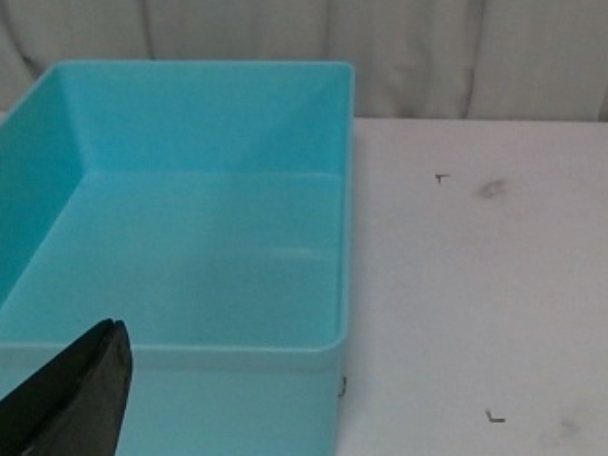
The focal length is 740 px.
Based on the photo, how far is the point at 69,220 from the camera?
582 millimetres

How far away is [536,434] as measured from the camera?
1.327ft

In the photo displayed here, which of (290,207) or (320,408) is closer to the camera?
(320,408)

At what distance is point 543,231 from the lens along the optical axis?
1.827ft

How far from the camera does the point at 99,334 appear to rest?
95 mm

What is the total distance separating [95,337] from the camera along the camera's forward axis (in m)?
0.096

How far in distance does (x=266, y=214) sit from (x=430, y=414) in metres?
0.220

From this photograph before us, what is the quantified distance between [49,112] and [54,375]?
53.2 cm

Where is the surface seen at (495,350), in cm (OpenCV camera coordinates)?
(11.8, 7.5, 45.6)

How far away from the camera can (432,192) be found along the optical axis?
61.4cm

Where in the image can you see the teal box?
[131, 406]

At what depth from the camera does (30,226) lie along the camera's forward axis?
54.6cm

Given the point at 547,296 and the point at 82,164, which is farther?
the point at 82,164

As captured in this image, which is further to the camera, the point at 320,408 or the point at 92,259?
the point at 92,259

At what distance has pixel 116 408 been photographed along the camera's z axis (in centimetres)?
9.8

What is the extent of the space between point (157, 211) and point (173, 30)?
162 millimetres

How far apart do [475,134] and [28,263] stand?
0.406 metres

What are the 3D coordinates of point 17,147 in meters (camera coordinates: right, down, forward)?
(-0.202, -0.057, 0.534)
